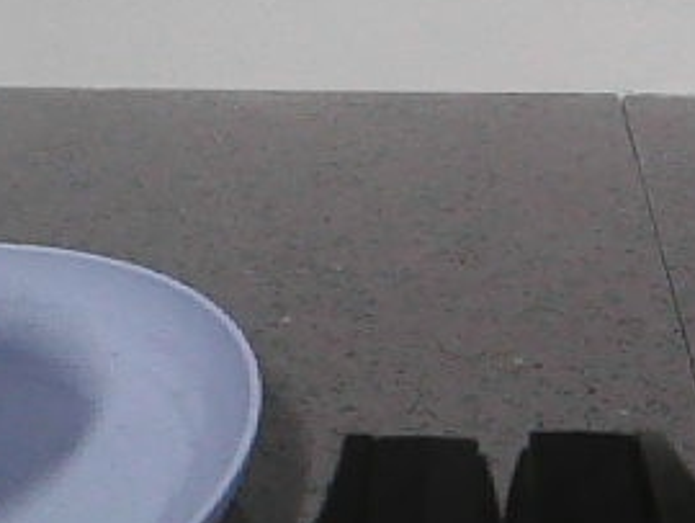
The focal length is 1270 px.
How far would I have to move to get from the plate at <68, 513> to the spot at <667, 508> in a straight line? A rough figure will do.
The distance is about 24 centimeters.
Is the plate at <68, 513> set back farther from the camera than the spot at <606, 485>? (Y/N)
Y
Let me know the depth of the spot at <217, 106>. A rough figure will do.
Estimated at 65 centimeters.
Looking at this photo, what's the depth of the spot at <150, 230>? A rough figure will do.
About 50 centimeters from the camera.
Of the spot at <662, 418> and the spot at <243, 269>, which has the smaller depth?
That would be the spot at <662, 418>.
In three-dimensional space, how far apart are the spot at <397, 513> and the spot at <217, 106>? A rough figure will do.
56 centimeters or so.
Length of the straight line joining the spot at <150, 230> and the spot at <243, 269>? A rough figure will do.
6 centimeters or so.
